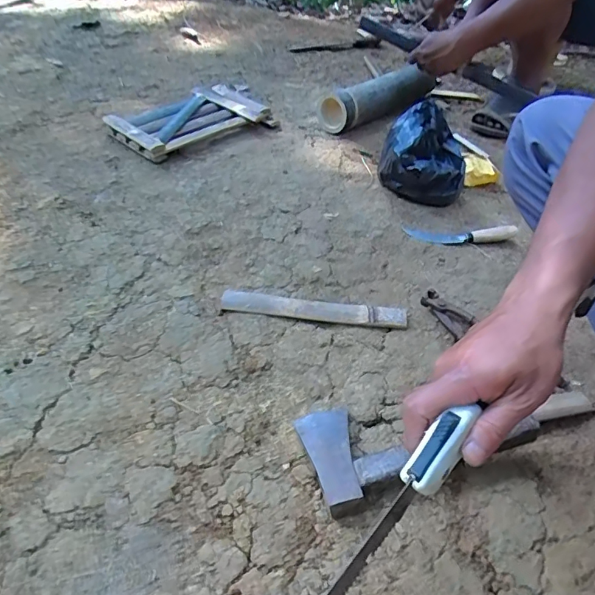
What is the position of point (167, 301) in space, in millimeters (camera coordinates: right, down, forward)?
(-196, 6, 690)

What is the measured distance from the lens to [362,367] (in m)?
0.623

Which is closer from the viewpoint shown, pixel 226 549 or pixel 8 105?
pixel 226 549

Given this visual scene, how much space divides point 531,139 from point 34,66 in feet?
4.979

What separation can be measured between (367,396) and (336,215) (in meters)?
0.402

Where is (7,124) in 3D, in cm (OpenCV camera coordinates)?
(-70.7, -42.2, 111.8)

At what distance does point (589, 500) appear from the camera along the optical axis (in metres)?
0.510

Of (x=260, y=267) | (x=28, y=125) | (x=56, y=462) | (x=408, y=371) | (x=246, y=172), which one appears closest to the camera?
(x=56, y=462)

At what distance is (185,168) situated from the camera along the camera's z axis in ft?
3.173

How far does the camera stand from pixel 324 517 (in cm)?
48.5

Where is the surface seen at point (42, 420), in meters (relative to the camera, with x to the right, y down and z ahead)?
(-0.305, 0.148, 0.550)

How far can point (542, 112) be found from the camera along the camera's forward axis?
523 millimetres

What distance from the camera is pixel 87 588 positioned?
0.427m

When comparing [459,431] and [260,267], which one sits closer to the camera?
[459,431]

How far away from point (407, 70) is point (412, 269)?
0.745m

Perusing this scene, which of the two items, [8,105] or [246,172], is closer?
[246,172]

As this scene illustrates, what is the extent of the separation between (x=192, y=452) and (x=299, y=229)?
445 millimetres

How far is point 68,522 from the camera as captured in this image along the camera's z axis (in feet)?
1.532

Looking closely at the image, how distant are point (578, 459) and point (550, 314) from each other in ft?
1.003

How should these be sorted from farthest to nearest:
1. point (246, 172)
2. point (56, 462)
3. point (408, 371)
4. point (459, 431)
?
point (246, 172), point (408, 371), point (56, 462), point (459, 431)

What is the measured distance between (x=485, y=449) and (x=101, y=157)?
0.956 metres

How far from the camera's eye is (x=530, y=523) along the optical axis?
0.479 meters

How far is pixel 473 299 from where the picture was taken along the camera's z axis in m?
0.723
